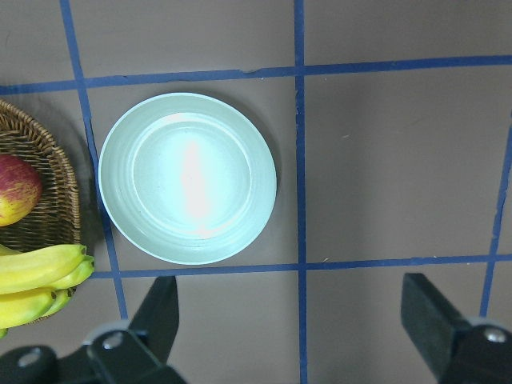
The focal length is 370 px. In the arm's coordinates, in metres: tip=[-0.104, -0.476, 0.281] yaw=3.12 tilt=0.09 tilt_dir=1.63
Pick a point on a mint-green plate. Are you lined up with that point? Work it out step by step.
Mint-green plate: pixel (187, 176)
Where the gripper would land: (275, 153)
Offset right in the image ≈ -0.102 m
Offset up in the image ≈ -0.024 m
Image right, in the arm's axes = (cos(yaw), sin(yaw)) = (cos(3.12), sin(3.12)) = (-1.000, 0.022)
Image up, in the arm's axes = (-sin(yaw), cos(yaw)) = (-0.022, -1.000)
Move = offset right × image right + offset up × image up = -0.102 × (-1.000, 0.022) + (-0.024) × (-0.022, -1.000) = (0.103, 0.022) m
Goal = tip + move = (-0.104, -0.476) + (0.103, 0.022) = (-0.001, -0.454) m
Length of the move = √(0.103² + 0.022²) = 0.105 m
Lined up (within 0.02 m)? 0.105 ≥ 0.02, so no
